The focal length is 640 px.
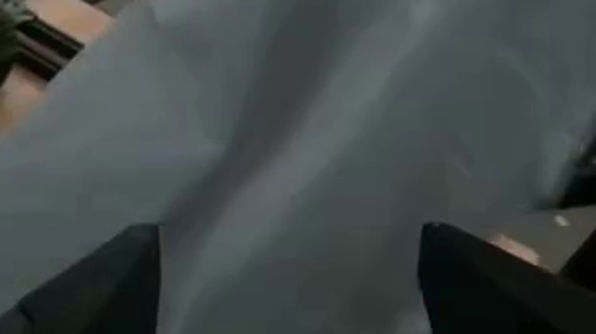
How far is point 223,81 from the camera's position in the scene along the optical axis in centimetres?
15.0

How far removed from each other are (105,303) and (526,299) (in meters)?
0.050

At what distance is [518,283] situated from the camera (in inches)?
3.33

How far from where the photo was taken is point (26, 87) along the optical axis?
28.84 inches

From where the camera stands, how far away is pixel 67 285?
0.258 feet

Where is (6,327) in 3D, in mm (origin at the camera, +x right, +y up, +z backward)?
(-32, -18, -67)

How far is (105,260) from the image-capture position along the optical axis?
8.8 centimetres

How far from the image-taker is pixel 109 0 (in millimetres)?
2728

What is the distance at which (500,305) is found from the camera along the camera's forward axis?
0.274 ft

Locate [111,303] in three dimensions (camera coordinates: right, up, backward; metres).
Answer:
(-0.023, -0.017, -0.076)

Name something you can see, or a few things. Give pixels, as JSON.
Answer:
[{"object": "pale sheet", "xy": [353, 81]}]

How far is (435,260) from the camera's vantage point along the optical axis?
10.3cm
